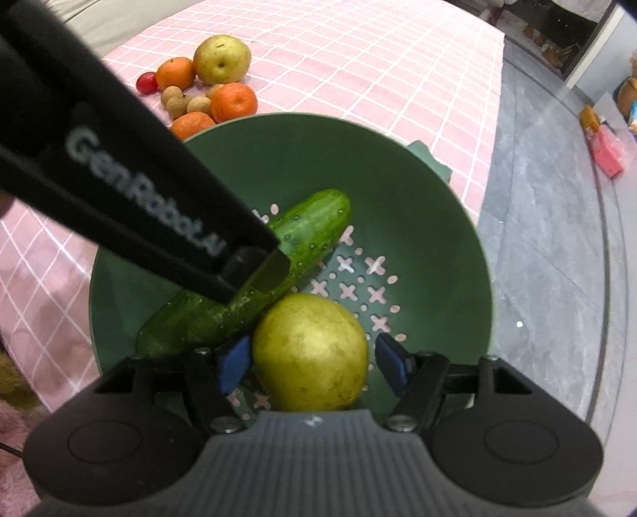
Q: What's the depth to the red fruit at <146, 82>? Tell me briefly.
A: Relative to the camera, the red fruit at <146, 82> sits at a depth of 25.1 centimeters.
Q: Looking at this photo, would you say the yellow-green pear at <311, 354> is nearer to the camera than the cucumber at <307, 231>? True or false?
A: True.
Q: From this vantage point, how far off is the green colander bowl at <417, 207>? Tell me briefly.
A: The z-distance from the camera to the green colander bowl at <417, 207> is 16.5 centimeters.
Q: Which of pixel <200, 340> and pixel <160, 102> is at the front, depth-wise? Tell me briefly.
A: Of pixel <200, 340> and pixel <160, 102>, the lower depth value goes to pixel <200, 340>.
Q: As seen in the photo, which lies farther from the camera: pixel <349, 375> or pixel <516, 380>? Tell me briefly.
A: Between pixel <516, 380> and pixel <349, 375>, the one that lies farther from the camera is pixel <349, 375>.
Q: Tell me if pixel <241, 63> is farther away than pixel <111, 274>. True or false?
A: True.
